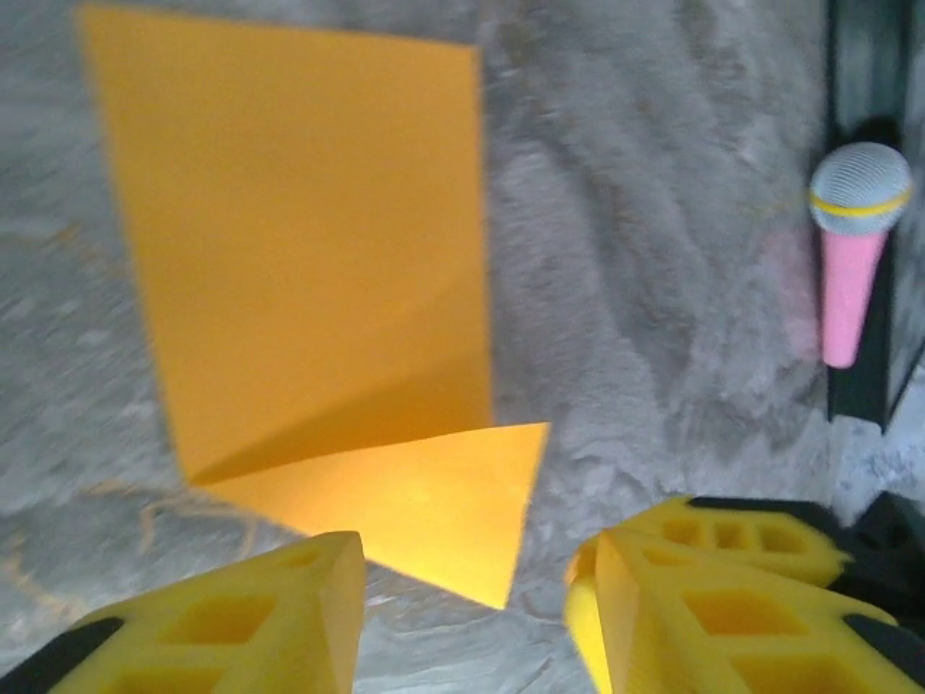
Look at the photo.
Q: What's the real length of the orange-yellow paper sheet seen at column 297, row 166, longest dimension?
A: 14.5 cm
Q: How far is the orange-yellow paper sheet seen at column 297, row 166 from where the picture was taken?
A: 13.6 cm
